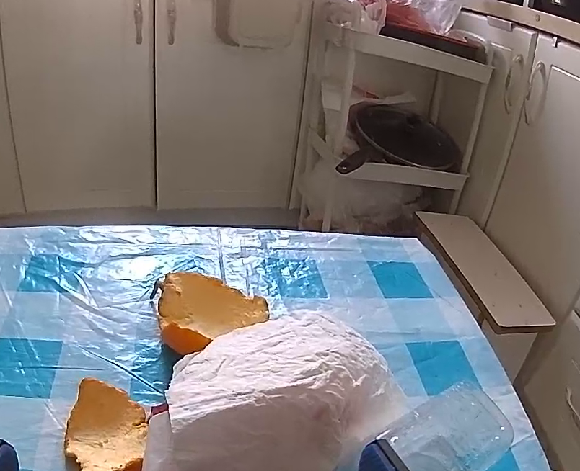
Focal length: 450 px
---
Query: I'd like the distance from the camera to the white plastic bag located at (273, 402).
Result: ~0.198 metres
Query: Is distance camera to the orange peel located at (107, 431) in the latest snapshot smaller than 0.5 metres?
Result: yes
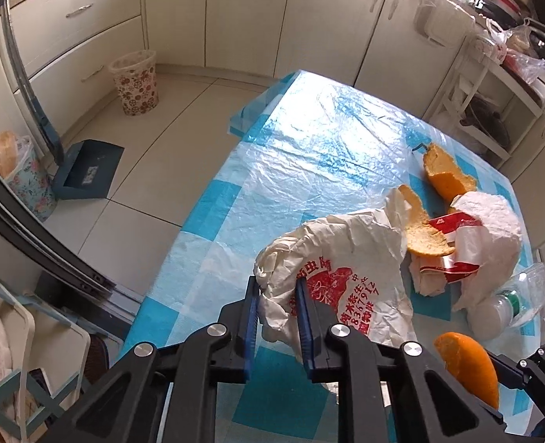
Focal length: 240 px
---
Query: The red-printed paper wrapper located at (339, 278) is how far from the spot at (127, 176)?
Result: ~0.814 metres
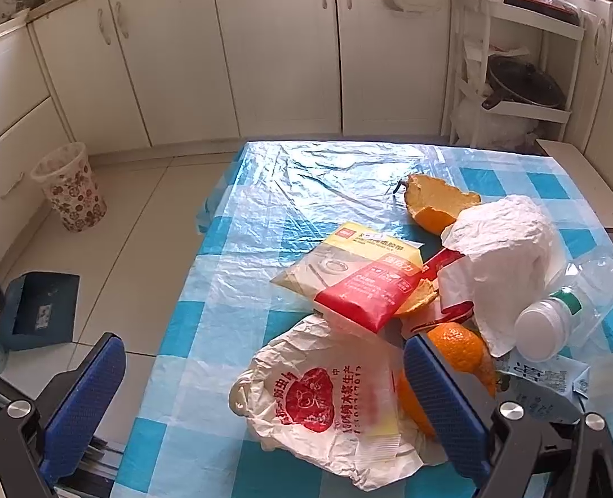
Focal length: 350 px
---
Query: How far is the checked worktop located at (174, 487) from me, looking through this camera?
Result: ~0.178 metres
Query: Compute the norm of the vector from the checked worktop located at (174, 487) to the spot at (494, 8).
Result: ~1.034 metres
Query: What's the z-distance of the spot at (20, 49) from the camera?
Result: ~0.774 metres
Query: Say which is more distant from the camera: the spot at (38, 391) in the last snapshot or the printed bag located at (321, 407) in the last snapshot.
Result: the spot at (38, 391) in the last snapshot
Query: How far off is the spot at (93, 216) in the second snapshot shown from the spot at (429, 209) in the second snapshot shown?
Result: ~0.846 metres
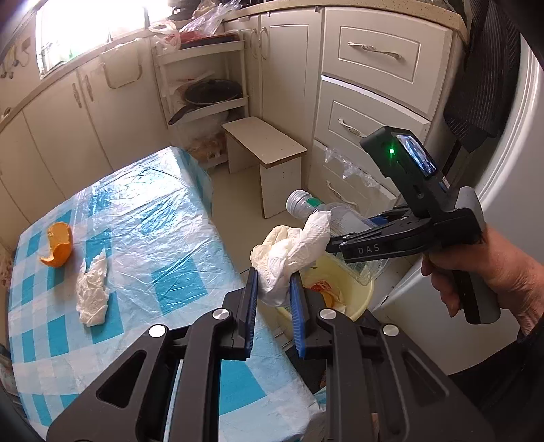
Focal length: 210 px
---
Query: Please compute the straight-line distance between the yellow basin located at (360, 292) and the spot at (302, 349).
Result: ~0.403 metres
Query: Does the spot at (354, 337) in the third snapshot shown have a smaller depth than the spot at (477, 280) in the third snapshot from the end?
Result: no
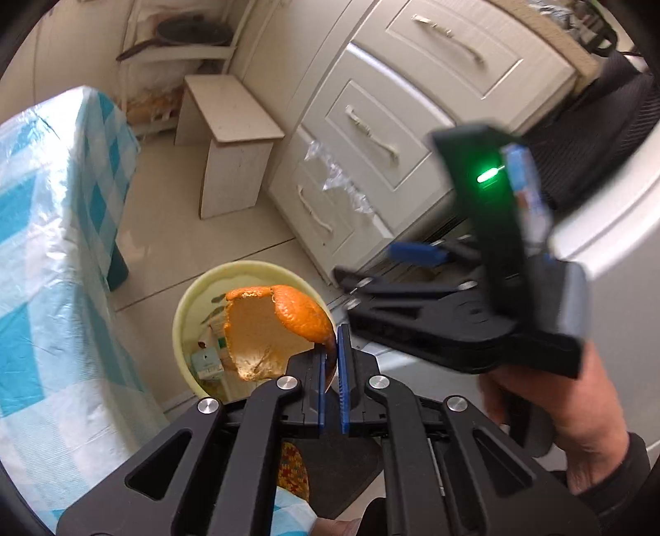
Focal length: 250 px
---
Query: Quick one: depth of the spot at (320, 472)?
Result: ~0.418 metres
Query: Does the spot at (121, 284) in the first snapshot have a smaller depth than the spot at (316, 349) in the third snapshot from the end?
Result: no
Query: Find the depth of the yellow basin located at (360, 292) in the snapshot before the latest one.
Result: ~0.408 metres
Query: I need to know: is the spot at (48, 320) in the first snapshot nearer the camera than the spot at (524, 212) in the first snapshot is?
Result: yes
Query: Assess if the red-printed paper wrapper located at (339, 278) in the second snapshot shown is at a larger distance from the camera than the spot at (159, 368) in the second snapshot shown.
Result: yes
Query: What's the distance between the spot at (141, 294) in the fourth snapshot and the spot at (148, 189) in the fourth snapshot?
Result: ~0.181 metres
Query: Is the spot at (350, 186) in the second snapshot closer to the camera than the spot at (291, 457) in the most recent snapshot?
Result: yes
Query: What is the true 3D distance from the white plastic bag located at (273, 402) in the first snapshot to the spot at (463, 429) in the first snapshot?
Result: ~0.115 metres
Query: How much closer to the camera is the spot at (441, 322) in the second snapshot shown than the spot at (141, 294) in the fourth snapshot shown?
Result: 0.026 metres
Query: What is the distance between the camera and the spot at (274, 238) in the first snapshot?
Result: ~0.457 metres
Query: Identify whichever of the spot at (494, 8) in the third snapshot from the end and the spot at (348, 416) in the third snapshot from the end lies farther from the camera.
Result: the spot at (494, 8) in the third snapshot from the end
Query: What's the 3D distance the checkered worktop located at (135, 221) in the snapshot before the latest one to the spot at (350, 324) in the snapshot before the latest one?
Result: ~0.294 metres
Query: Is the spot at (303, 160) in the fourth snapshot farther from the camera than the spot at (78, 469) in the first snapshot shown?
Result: yes
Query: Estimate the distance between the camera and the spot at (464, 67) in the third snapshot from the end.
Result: ~0.907 metres
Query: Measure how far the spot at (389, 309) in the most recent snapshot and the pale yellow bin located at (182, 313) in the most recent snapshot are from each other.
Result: ~0.249 metres
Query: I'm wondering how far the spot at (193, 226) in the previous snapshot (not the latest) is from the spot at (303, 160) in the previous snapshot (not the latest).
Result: ~0.583 metres
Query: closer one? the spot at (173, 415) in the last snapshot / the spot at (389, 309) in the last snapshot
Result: the spot at (389, 309) in the last snapshot
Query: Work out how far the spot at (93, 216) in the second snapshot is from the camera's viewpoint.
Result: ~0.620 metres
